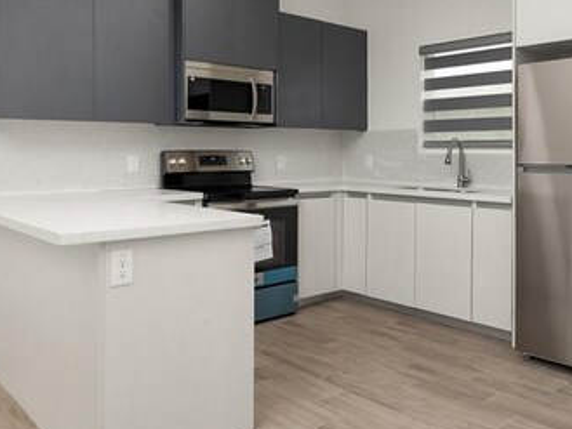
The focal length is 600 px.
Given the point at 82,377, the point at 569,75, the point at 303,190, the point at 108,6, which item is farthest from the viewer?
the point at 303,190

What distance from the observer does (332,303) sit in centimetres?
464

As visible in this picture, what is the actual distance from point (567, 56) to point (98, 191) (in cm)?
300

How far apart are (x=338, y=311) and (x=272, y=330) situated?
24.9 inches

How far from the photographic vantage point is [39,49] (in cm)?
330

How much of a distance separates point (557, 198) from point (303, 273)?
1964 millimetres

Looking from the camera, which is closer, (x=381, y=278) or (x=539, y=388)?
(x=539, y=388)

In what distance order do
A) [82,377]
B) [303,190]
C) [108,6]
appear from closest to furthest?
[82,377], [108,6], [303,190]

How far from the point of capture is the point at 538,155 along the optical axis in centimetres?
308

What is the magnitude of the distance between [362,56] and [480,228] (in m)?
1.97

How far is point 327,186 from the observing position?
4.70m

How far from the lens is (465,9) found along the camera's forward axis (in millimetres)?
4212

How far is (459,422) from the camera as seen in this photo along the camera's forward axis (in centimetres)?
262

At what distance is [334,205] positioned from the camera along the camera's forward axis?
15.0 ft

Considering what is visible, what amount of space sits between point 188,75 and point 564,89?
2.21m

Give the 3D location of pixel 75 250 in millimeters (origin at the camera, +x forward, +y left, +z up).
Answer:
(2264, 744, -122)

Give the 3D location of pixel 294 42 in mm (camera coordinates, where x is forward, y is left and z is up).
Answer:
(4439, -70, 1296)

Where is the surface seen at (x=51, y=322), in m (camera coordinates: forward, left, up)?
(2.51, 0.91, -0.41)

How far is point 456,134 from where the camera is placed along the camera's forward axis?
4406 millimetres

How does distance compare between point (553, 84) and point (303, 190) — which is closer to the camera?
point (553, 84)

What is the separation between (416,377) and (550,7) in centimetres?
210

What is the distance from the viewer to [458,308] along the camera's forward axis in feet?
12.8

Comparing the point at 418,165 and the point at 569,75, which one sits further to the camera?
the point at 418,165
